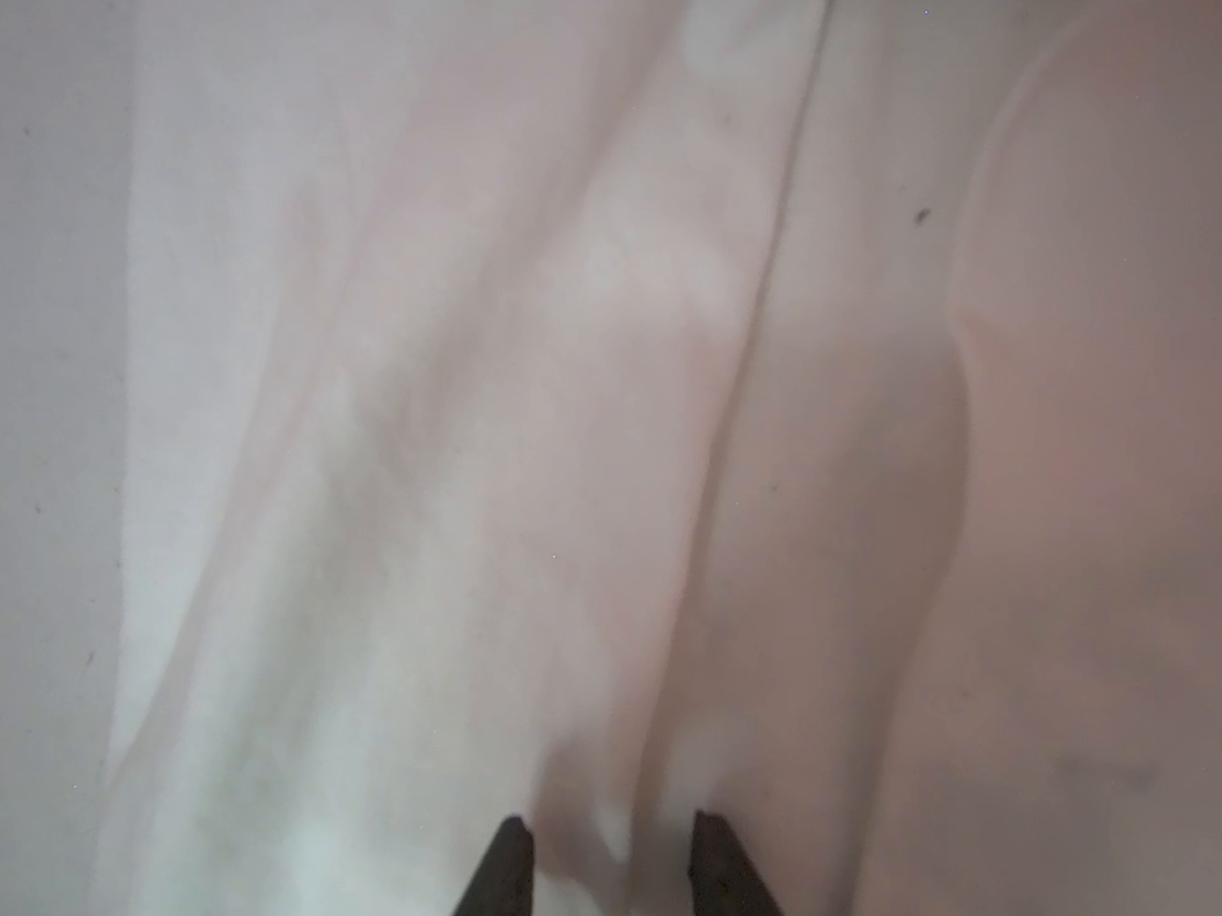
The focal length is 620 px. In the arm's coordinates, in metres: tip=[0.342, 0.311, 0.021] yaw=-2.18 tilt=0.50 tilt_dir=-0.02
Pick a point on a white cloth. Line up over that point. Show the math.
White cloth: at (473, 429)
Spot straight below the gripper: (608, 838)
Error right in the picture ≈ -0.021 m
Error up in the picture ≈ 0.060 m
Picture right, in the arm's axes = (cos(yaw), sin(yaw)) = (cos(-2.18), sin(-2.18)) = (-0.572, -0.820)
Picture up, in the arm's axes = (-sin(yaw), cos(yaw)) = (0.820, -0.572)
Move = error right × picture right + error up × picture up = -0.021 × (-0.572, -0.820) + 0.060 × (0.820, -0.572) = (0.061, -0.017) m
New position = tip + move = (0.342, 0.311) + (0.061, -0.017) = (0.403, 0.294) m
Length of the move = √(0.061² + (-0.017)²) = 0.063 m
Lined up already (within 0.02 m)? 0.063 ≥ 0.02, so no
